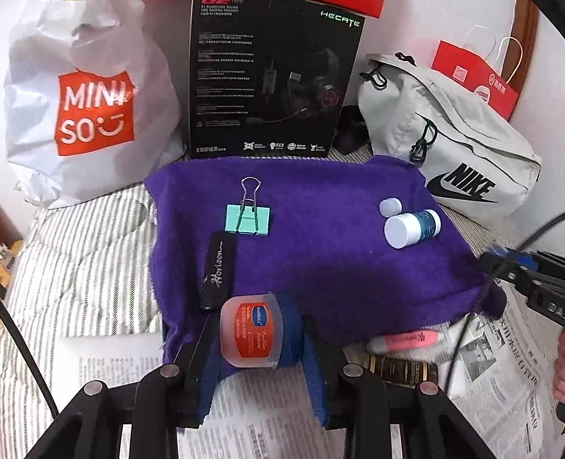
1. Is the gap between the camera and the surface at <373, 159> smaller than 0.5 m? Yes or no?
yes
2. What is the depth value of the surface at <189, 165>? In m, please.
0.263
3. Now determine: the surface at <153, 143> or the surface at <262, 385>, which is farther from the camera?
surface at <153, 143>
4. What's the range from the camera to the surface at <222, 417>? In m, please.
0.138
